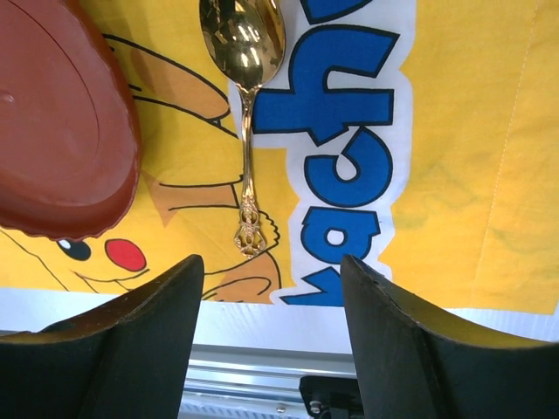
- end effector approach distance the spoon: 53 millimetres
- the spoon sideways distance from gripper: 10 millimetres left
